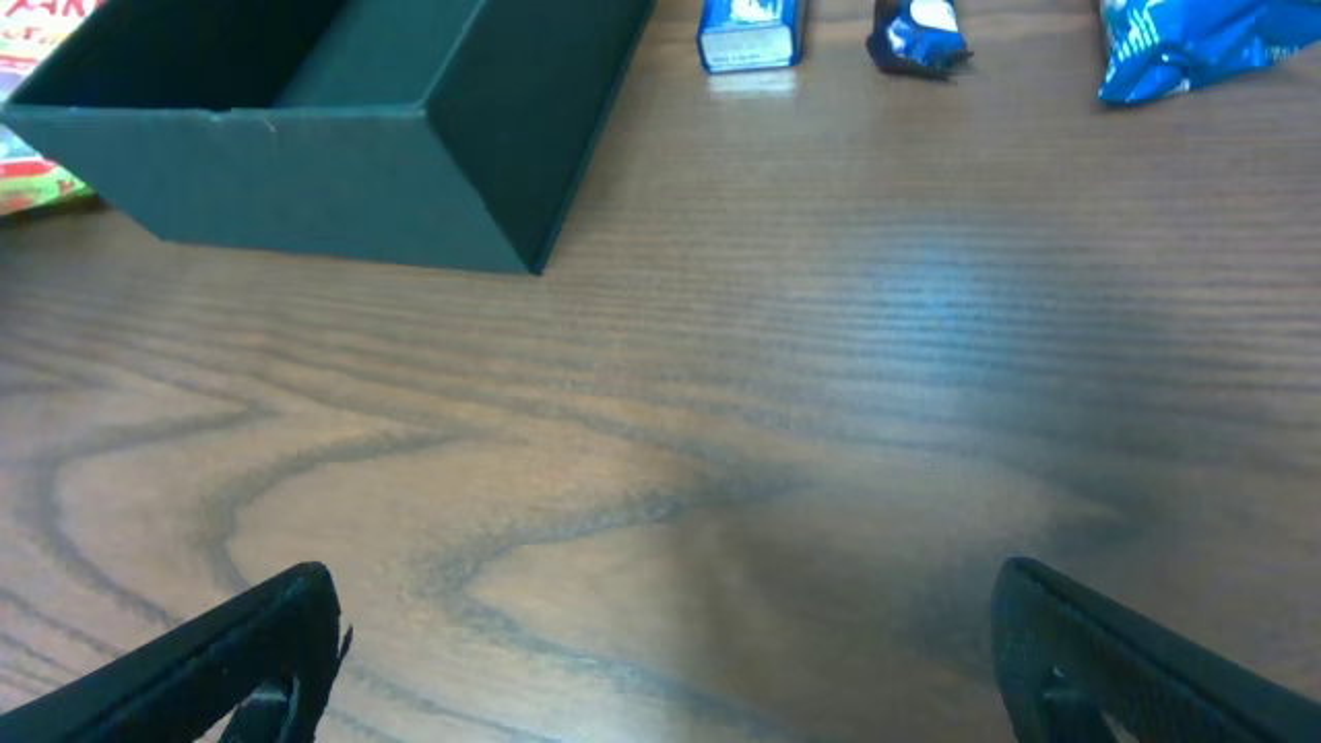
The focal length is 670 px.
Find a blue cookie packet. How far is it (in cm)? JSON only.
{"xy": [1185, 42], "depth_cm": 19.7}
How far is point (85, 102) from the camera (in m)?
0.270
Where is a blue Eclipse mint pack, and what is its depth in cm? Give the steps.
Pixel: (915, 42)
Endpoints: (870, 39), (962, 39)
Apparent span = 962 − 870 = 92 px
True span ≈ 3.1 cm
Distance from the camera = focal length × true span / apparent span = 670 × 3.1 / 92 = 22.6 cm
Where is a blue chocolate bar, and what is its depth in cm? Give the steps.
Pixel: (750, 38)
Endpoints: (698, 36), (801, 36)
Apparent span = 801 − 698 = 103 px
True span ≈ 4.0 cm
Distance from the camera = focal length × true span / apparent span = 670 × 4.0 / 103 = 26.0 cm
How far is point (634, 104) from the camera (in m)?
0.283
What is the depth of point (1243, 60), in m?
0.202
